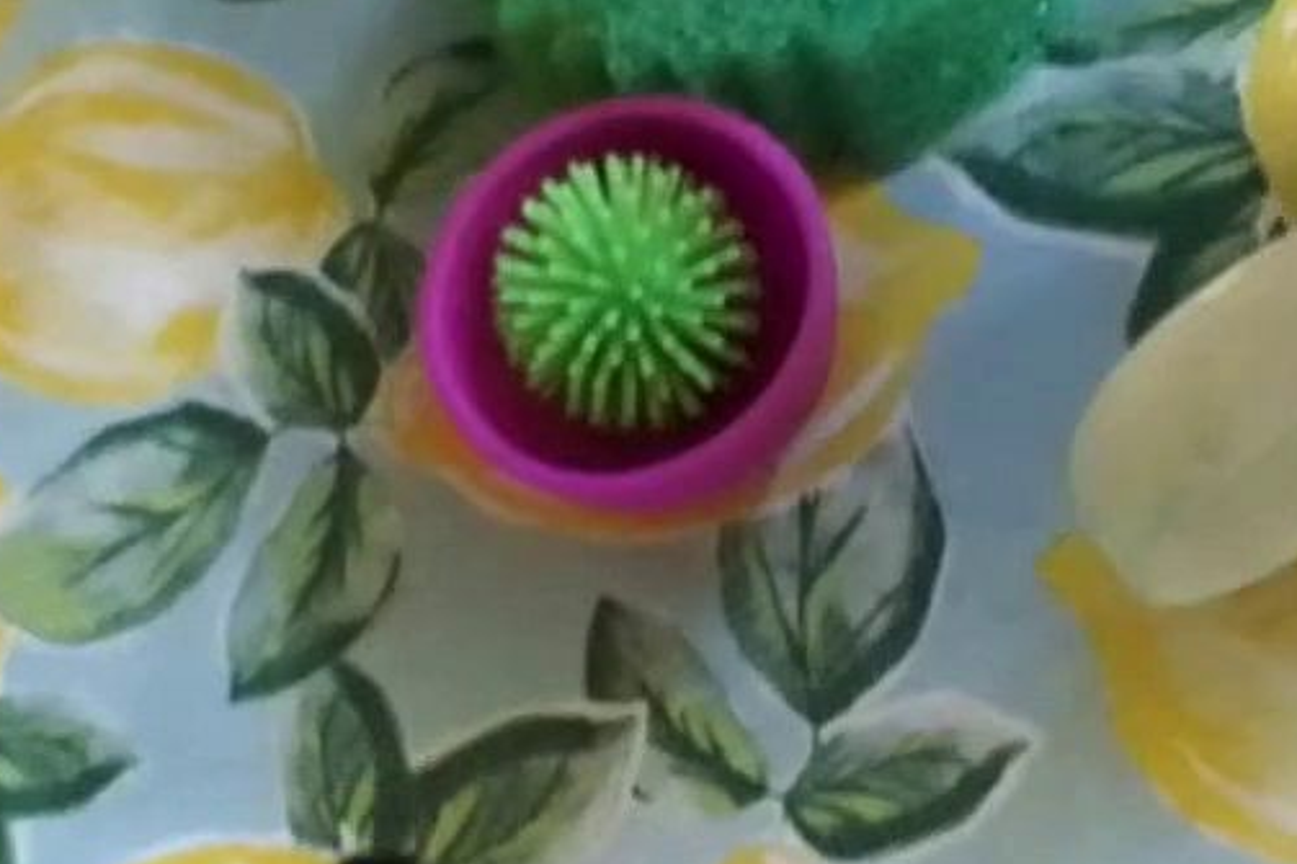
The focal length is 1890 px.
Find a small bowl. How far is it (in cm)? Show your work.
Position in the image: (643, 475)
Opposite edges: (419, 305), (836, 305)
Apparent size = 836 − 419 = 417 px
True size ≈ 6.0 cm
Distance from the camera = focal length × true size ÷ apparent size = 1890 × 6.0 ÷ 417 = 27.2 cm
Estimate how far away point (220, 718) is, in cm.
30.7
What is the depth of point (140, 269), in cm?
32.9
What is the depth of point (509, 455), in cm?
26.6
